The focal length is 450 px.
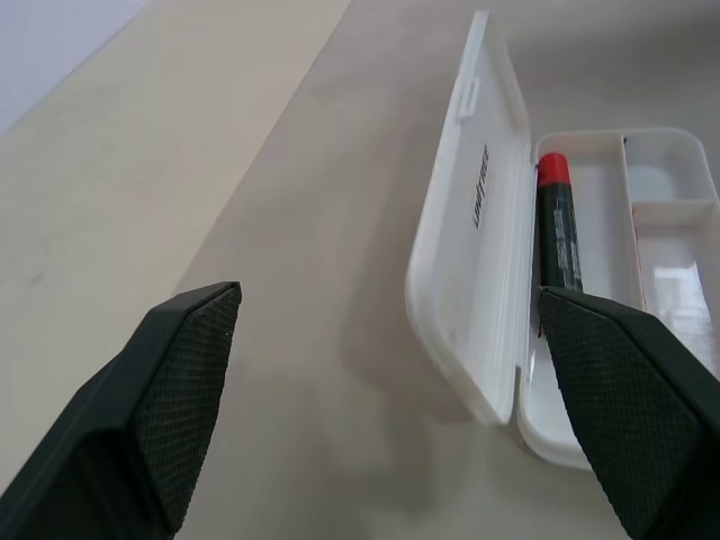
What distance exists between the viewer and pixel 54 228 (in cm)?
34.4

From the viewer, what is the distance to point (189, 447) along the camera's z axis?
0.072m

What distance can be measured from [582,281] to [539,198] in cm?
4.3

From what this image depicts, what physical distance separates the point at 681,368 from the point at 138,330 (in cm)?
8.1

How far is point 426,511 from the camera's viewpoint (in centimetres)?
15.8

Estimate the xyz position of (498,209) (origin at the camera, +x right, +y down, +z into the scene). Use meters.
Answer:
(0.058, -0.026, 0.185)

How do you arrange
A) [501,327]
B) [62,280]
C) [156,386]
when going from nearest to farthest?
1. [156,386]
2. [501,327]
3. [62,280]

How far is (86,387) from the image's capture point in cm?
6.1

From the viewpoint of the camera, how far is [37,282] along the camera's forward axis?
0.307 metres

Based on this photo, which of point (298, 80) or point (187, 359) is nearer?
point (187, 359)

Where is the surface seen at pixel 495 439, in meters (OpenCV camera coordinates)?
(0.052, 0.065, 0.170)

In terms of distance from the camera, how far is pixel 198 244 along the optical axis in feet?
0.952

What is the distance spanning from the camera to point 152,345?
0.066m

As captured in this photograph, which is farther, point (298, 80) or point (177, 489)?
point (298, 80)

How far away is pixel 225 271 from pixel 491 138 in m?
0.168

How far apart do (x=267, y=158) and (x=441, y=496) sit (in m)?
0.257

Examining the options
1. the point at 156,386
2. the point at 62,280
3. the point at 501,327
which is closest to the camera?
the point at 156,386

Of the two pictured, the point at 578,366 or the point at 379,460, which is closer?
the point at 578,366

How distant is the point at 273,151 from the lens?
0.333 meters

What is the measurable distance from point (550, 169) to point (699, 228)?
71 mm

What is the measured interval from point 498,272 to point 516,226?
3.3 cm

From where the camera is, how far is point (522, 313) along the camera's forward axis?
6.95 inches

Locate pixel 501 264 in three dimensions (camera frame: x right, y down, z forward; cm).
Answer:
(5.6, -0.3, 17.8)
